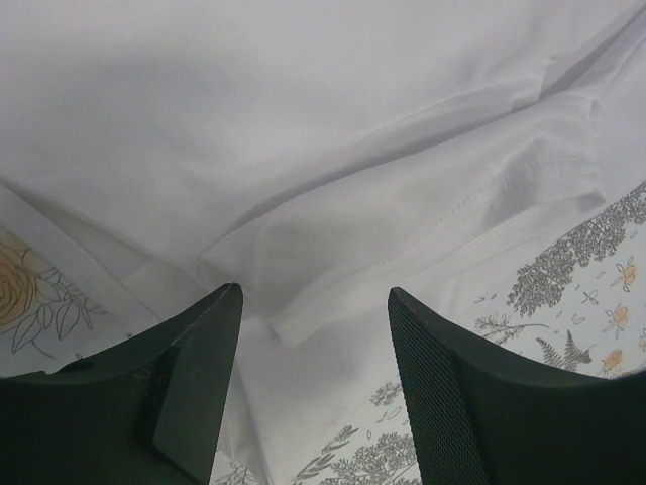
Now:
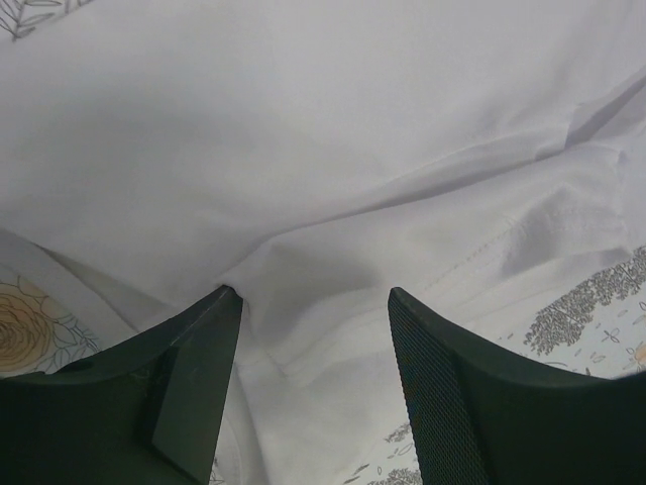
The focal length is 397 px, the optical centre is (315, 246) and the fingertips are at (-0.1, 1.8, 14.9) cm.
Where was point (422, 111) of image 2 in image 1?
[401, 62]
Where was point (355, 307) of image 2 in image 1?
[346, 272]
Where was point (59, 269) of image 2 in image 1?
[40, 219]
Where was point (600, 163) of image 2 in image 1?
[573, 112]
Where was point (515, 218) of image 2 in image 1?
[496, 170]
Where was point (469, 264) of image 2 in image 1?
[454, 216]
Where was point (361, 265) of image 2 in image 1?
[352, 227]
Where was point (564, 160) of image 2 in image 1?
[540, 110]
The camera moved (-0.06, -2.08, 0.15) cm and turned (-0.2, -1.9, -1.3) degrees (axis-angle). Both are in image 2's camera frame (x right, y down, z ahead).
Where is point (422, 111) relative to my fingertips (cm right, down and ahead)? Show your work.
Same point in image 1: (401, 62)
Lens distortion: small
With the camera's turn undone = (401, 62) rotated by (0.2, 1.9, 1.3) degrees = (419, 61)
Shift in y = 61 - 111 = -50 px
Pixels from centre = 61 - 246 = -185 px
Depth = (focal length * move down - pixels from centre * move ahead) / shift = (397 * (-2.08) - (-185) * 0.15) / (-50) = (-825.76 - (-27.75)) / (-50) = -798.01 / (-50) = 16.0 cm
Right of the camera = (x - centre x) * depth / focal length = (422 - 315) * 16.0 / 397 = 4.3 cm
Down from the camera = (y - centre y) * depth / focal length = (111 - 246) * 16.0 / 397 = -5.4 cm
Offset = (right, down, depth) - fingertips = (4.3, -5.4, 16.0) - (-0.1, 1.8, 14.9) = (4.4, -7.2, 1.1) cm
Between the fingers? no
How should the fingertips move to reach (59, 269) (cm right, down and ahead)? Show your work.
Same point in image 1: (40, 219)
Lens distortion: small
With the camera's turn undone = (40, 219) rotated by (0.2, 1.9, 1.3) degrees = (60, 212)
Shift in y = 212 - 269 = -57 px
Pixels from centre = 212 - 246 = -34 px
Depth = (focal length * move down - pixels from centre * move ahead) / shift = (397 * (-2.08) - (-34) * 0.15) / (-57) = (-825.76 - (-5.1)) / (-57) = -820.66 / (-57) = 14.4 cm
Right of the camera = (x - centre x) * depth / focal length = (59 - 315) * 14.4 / 397 = -9.3 cm
Down from the camera = (y - centre y) * depth / focal length = (269 - 246) * 14.4 / 397 = 0.8 cm
Offset = (right, down, depth) - fingertips = (-9.3, 0.8, 14.4) - (-0.1, 1.8, 14.9) = (-9.2, -1.0, -0.5) cm
Between the fingers? no
